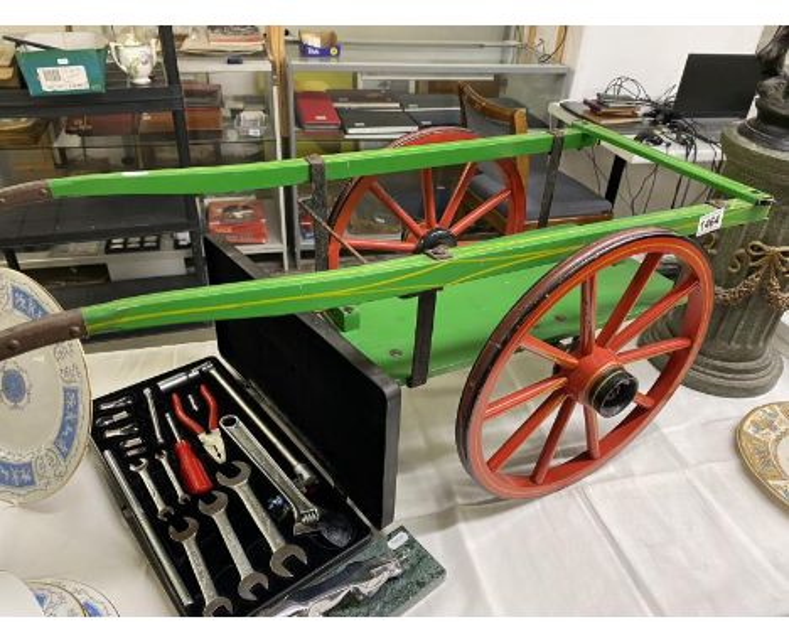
the black tool case at [300, 415] z-depth ... 1134 mm
the open tool case lid at [317, 388] span ... 388 mm
the black tool case at [300, 415] width ... 377 mm
the foam tool tray at [209, 536] size along longest axis ... 323 mm
the foam tool tray at [209, 536] width ... 223 mm
